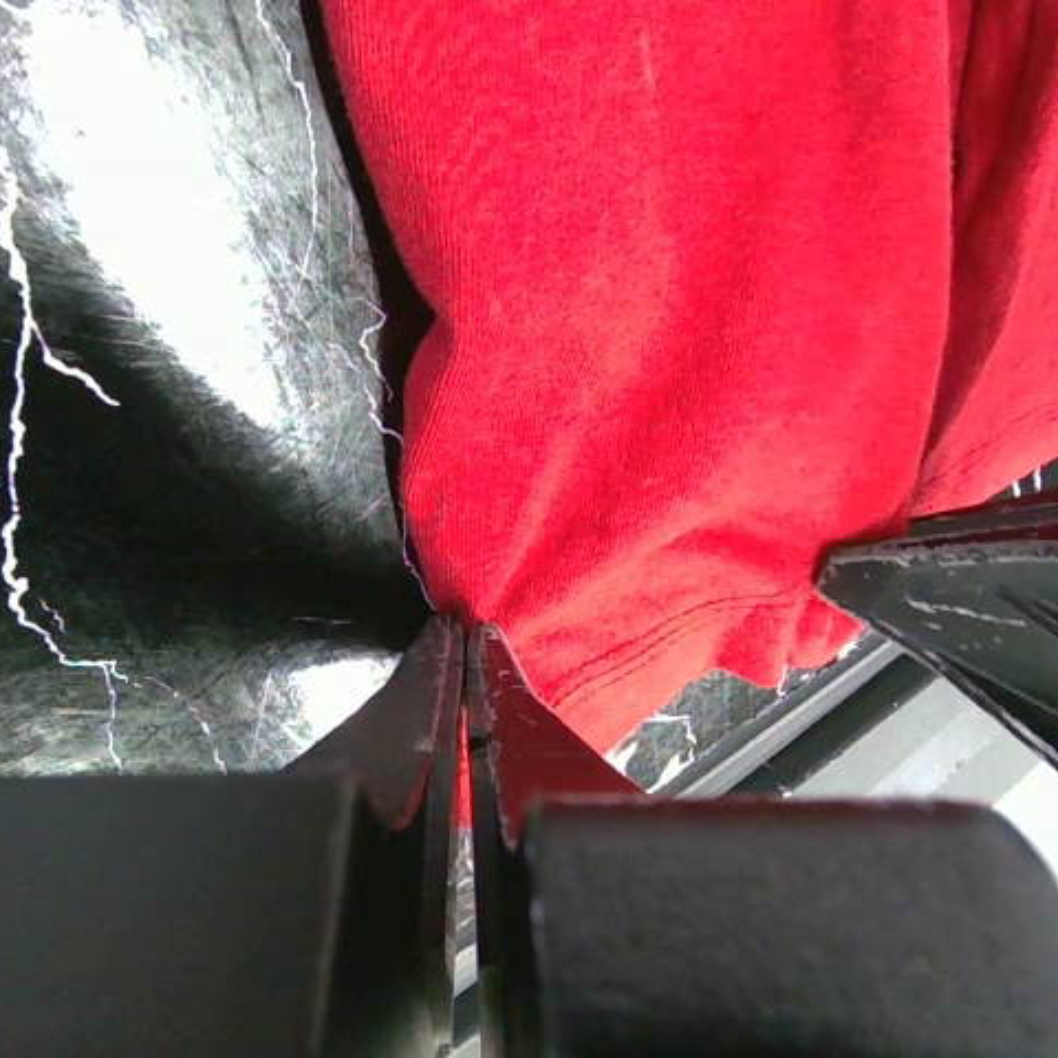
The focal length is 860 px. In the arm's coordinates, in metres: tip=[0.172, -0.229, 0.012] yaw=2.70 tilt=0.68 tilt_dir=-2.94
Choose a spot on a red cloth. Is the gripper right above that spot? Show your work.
Red cloth: at (779, 276)
Going straight down, the gripper lands at: (448, 632)
Offset right in the image ≈ 0.056 m
Offset up in the image ≈ 0.060 m
Image right, in the arm's axes = (cos(yaw), sin(yaw)) = (cos(2.70), sin(2.70)) = (-0.904, 0.427)
Image up, in the arm's axes = (-sin(yaw), cos(yaw)) = (-0.427, -0.904)
Move = offset right × image right + offset up × image up = 0.056 × (-0.904, 0.427) + 0.060 × (-0.427, -0.904) = (-0.076, -0.030) m
Target = tip + move = (0.172, -0.229) + (-0.076, -0.030) = (0.096, -0.259) m
Length of the move = √((-0.076)² + (-0.030)²) = 0.082 m
Lined up (within 0.02 m)? 0.082 ≥ 0.02, so no
